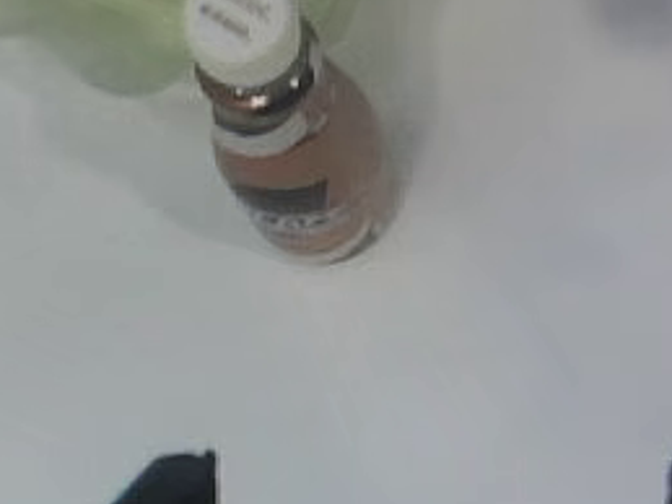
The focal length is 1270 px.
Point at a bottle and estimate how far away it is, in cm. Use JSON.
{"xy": [299, 144], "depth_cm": 39.8}
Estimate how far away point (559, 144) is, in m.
0.506
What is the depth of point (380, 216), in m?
0.476
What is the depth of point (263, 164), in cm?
40.6
